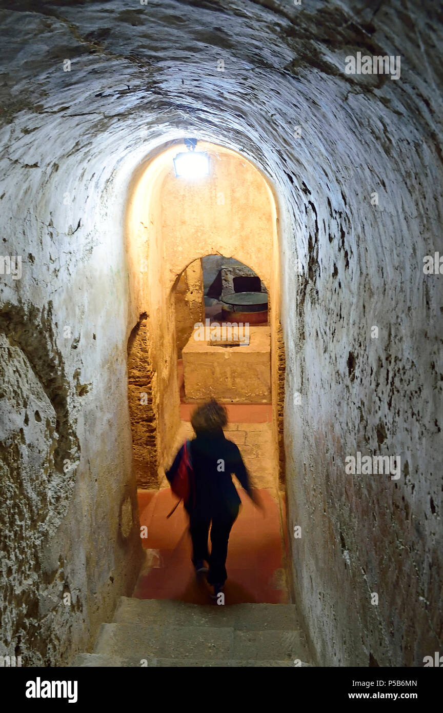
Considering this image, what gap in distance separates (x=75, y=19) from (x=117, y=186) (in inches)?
122

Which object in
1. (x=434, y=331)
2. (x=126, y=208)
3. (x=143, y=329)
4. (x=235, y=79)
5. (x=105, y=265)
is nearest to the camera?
(x=434, y=331)

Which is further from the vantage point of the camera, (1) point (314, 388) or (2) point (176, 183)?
(2) point (176, 183)

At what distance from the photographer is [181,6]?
58.9 inches

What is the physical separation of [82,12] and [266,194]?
5.32 metres

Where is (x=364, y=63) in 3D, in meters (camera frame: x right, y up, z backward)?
(0.34, 0.70, -1.27)

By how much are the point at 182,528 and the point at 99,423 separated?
7.79ft

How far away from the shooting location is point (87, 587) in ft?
11.5

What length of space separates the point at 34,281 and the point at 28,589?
1.53 metres

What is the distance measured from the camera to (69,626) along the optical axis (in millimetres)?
3115

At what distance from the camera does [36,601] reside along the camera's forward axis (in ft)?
8.73

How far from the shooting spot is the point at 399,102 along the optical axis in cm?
125

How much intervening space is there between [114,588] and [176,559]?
3.78ft

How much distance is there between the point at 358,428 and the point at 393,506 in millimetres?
414

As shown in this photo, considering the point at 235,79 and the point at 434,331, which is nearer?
the point at 434,331

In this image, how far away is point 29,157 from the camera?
243 centimetres

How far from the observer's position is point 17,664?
93.5 inches

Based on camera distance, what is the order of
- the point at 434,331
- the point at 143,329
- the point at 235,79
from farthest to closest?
1. the point at 143,329
2. the point at 235,79
3. the point at 434,331

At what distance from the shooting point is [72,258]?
11.4 ft

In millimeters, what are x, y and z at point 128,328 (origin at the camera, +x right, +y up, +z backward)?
(-892, 273, -5109)

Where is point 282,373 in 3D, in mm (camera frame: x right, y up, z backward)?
(688, -193, -5988)

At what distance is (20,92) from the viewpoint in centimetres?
190

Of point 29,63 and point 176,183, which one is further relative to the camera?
point 176,183
